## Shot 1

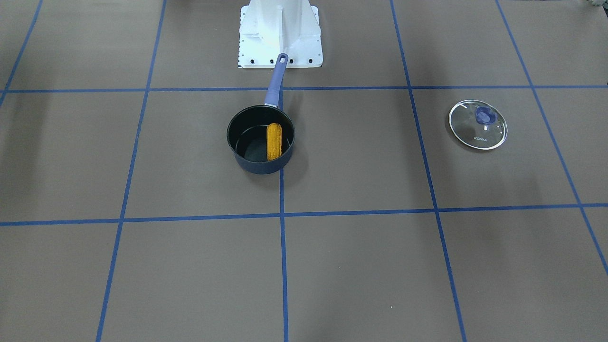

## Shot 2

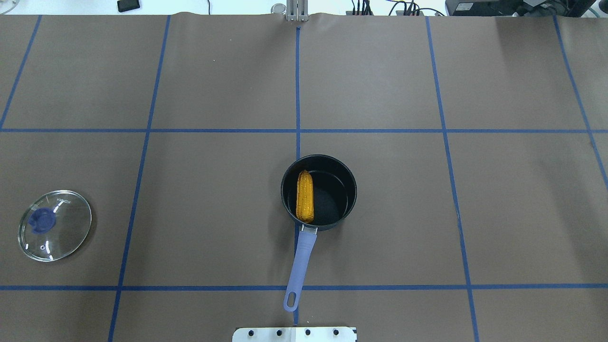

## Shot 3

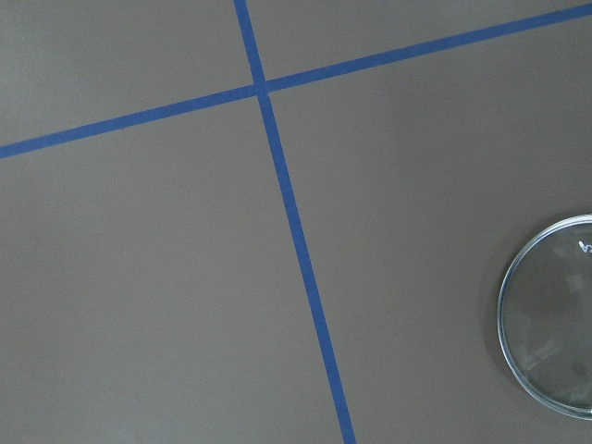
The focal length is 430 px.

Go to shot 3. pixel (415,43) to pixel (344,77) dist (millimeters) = 69
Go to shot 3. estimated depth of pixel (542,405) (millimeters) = 373
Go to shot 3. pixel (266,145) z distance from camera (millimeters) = 371
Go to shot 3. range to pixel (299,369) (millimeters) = 370
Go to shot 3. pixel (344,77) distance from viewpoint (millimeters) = 372
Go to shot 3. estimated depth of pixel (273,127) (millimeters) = 371
